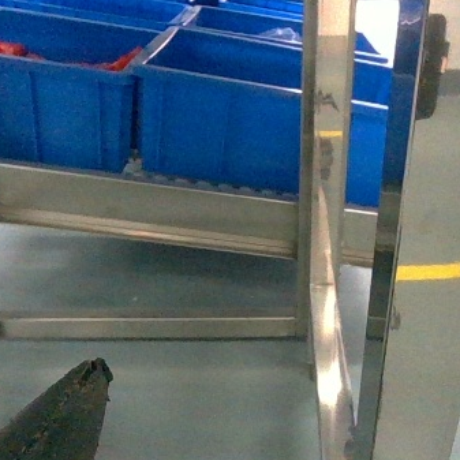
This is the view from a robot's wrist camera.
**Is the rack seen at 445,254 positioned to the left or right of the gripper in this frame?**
right

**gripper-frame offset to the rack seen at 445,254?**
right: 5.2 cm, down: 3.0 cm, forward: 9.5 cm

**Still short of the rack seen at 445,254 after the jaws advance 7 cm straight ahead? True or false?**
true

